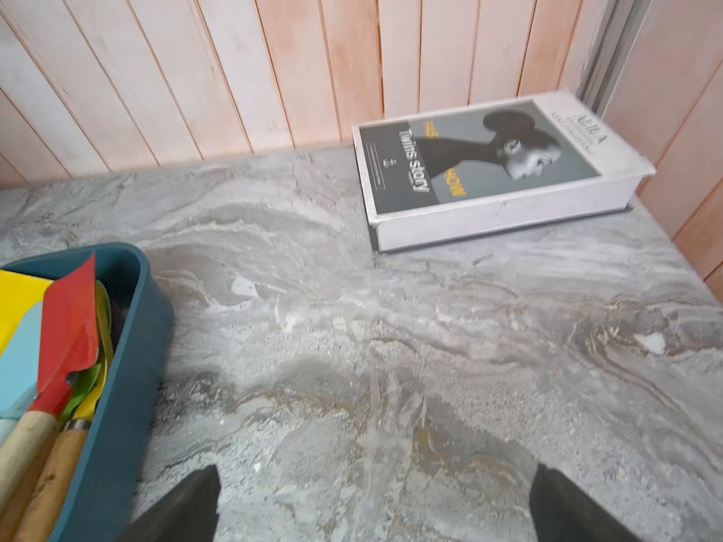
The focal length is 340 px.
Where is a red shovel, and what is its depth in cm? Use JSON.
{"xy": [67, 328], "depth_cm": 26.2}
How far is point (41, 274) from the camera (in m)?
0.31
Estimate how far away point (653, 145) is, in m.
0.38
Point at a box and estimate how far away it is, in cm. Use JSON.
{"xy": [490, 167], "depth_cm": 35.0}
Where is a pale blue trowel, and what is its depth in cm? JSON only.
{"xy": [9, 391], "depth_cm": 25.3}
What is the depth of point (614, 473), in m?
0.22
